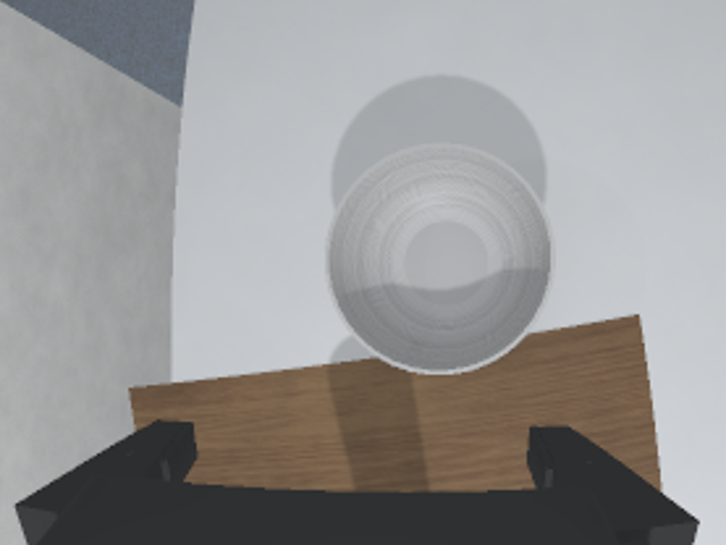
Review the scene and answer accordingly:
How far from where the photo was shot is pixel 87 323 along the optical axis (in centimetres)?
82.5

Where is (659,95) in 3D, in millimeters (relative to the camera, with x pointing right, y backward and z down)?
(221, -409, -133)

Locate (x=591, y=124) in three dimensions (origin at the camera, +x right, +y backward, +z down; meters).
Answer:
(0.167, -0.422, -0.110)

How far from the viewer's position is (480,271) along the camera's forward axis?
43.2cm

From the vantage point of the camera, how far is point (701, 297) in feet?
1.293

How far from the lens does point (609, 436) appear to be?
0.405 meters

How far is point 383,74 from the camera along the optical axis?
0.465 m

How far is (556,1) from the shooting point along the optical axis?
433 mm

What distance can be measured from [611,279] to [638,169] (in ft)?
0.275

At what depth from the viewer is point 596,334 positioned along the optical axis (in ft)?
1.352

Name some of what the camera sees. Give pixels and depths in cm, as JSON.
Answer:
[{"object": "bowl", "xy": [439, 258], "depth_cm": 44.0}]

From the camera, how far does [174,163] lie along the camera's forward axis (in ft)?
3.463
